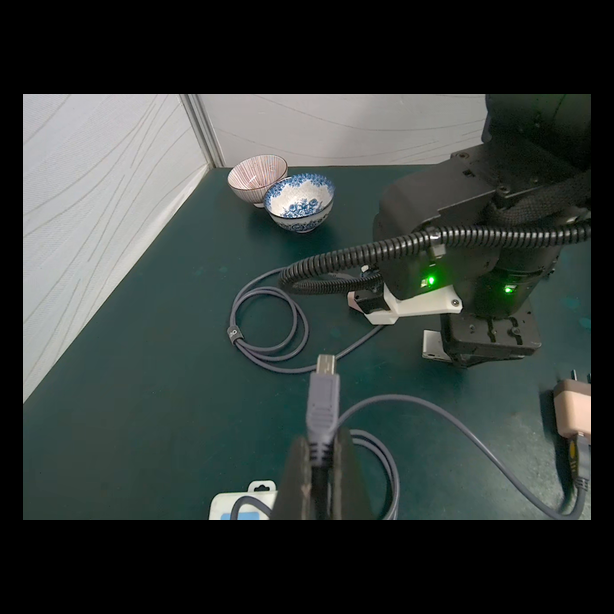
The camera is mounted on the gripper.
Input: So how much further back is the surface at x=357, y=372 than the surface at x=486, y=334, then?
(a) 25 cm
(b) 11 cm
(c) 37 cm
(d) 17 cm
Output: (b)
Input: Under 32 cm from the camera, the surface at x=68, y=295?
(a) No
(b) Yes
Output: (a)
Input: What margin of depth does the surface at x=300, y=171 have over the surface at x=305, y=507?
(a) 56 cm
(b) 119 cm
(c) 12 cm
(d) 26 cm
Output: (a)
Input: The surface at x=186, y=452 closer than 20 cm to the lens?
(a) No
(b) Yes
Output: (a)
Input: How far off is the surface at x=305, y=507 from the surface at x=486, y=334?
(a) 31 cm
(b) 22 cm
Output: (b)
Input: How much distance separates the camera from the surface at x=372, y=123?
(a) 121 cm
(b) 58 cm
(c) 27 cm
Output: (b)
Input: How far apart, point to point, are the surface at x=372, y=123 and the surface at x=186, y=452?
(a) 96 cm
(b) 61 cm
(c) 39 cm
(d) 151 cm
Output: (b)
